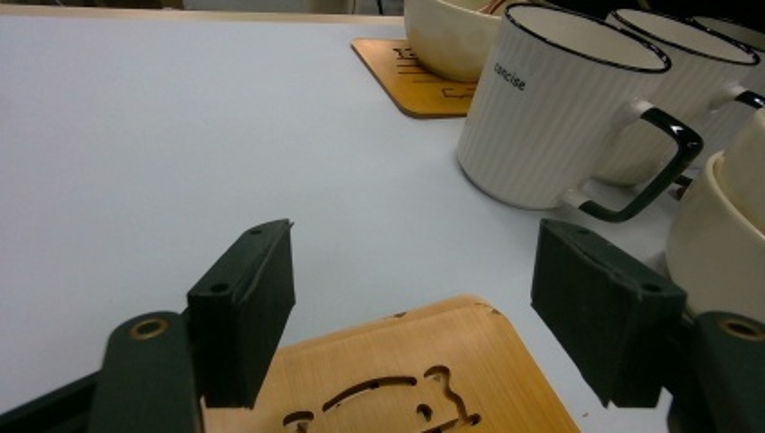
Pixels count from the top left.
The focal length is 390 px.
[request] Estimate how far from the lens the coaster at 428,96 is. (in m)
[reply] About 0.322 metres.
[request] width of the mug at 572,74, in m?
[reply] Roughly 0.112 metres.
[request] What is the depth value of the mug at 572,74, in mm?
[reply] Somewhere near 183 millimetres.
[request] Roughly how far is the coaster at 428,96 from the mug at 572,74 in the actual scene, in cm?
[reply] Roughly 15.2 centimetres.
